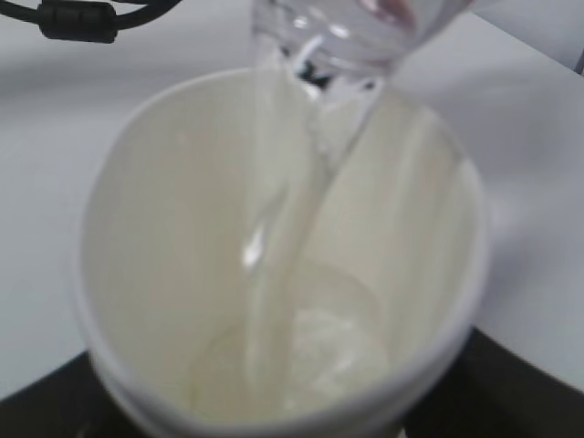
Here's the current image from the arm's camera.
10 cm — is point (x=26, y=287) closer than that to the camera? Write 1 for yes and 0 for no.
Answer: 0
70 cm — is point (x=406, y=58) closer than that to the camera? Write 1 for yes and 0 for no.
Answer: 1
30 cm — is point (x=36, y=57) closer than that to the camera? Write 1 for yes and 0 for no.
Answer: 0
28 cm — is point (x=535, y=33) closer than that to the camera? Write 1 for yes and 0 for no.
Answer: 0
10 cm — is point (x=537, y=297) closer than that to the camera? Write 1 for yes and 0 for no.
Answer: 0
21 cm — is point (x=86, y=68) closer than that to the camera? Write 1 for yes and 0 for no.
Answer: 0
